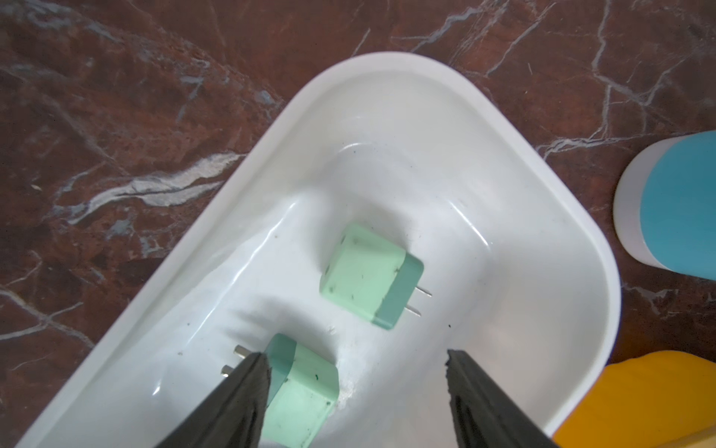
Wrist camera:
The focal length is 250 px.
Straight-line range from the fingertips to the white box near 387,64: 0.102 m.
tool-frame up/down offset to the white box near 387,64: 0.095 m up.
